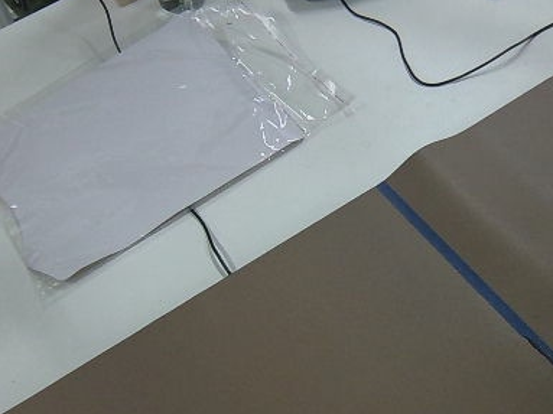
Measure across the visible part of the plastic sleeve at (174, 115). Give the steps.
Actual size ≈ 41.2 cm
Edge pixels: (2, 217), (289, 48)
Apparent size = √((289 − 2)² + (217 − 48)²) = 333 px
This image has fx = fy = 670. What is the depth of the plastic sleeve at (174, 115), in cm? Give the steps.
Distance = focal length × actual size / apparent size = 670 × 41.2 / 333 = 82.9 cm
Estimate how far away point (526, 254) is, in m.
0.553
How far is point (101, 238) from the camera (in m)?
0.746
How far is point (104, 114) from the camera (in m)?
0.844
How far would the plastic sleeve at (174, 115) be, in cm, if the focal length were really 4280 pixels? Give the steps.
Distance = focal length × actual size / apparent size = 4280 × 41.2 / 333 = 529.5 cm
